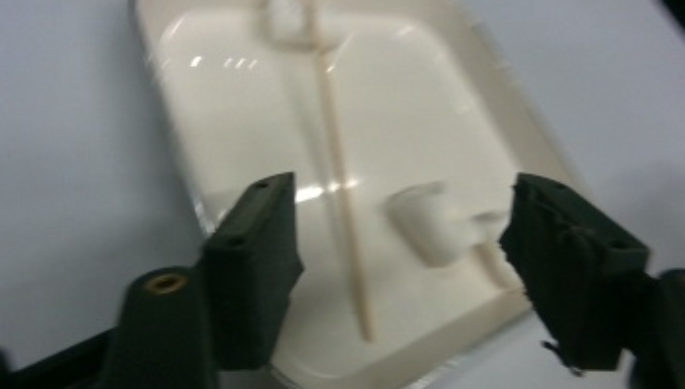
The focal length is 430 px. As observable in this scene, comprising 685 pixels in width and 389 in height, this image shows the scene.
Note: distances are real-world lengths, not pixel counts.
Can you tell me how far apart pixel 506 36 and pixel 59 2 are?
218mm

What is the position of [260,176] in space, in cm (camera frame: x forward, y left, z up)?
(13.7, 2.6, 0.6)

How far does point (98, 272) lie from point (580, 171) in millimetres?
214

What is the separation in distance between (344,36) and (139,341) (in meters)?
0.158

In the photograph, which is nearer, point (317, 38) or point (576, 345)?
point (576, 345)

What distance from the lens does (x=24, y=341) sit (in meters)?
0.097

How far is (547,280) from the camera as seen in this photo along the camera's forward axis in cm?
8.0

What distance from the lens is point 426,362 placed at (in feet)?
0.379

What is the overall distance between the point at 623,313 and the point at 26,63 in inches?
6.33

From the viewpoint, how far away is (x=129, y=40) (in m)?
0.144

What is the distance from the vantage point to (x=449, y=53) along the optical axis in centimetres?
20.6

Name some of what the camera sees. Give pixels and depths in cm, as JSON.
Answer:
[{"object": "white tray", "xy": [235, 104], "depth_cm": 14.6}, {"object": "thin wooden skewer", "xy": [336, 153], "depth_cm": 15.3}, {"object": "marshmallow", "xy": [283, 16], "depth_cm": 17.4}]

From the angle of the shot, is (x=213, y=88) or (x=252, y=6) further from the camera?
(x=252, y=6)

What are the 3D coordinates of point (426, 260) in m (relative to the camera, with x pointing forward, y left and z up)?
(0.147, -0.030, -0.023)

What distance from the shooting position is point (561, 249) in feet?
0.248

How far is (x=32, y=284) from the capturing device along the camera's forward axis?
0.337ft

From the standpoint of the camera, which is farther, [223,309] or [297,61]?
[297,61]

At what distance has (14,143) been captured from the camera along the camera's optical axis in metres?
0.115
